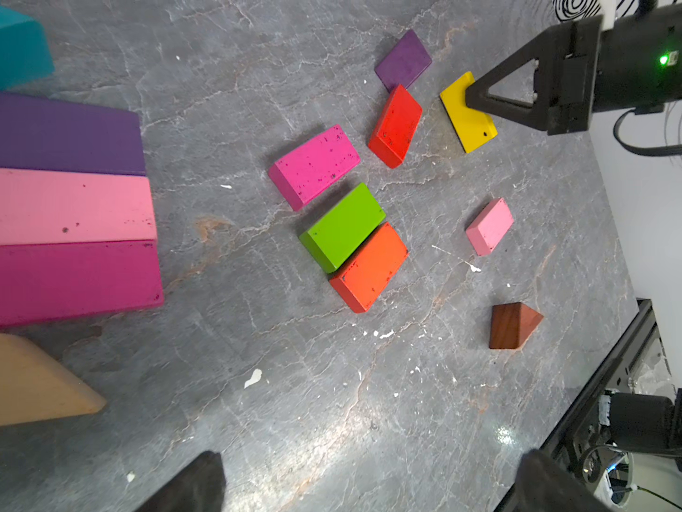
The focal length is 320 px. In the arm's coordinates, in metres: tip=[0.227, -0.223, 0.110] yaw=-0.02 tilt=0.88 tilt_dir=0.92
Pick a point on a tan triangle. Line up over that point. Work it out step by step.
Tan triangle: pixel (3, 386)
Spot straight below the gripper: (262, 413)
Error right in the picture ~ -0.095 m
Error up in the picture ~ 0.021 m
Picture right, in the arm's axes = (cos(yaw), sin(yaw)) = (cos(-0.02), sin(-0.02)) = (1.000, -0.020)
Picture up, in the arm's axes = (-sin(yaw), cos(yaw)) = (0.020, 1.000)
Move = error right * picture right + error up * picture up = -0.095 * (1.000, -0.020) + 0.021 * (0.020, 1.000) = (-0.095, 0.023) m
Goal = tip + move = (0.227, -0.223) + (-0.095, 0.023) = (0.132, -0.200) m
Distance to move = sqrt((-0.095)**2 + 0.023**2) = 0.098 m
Lined up before the move (within 0.02 m)? 0.098 >= 0.02, so no
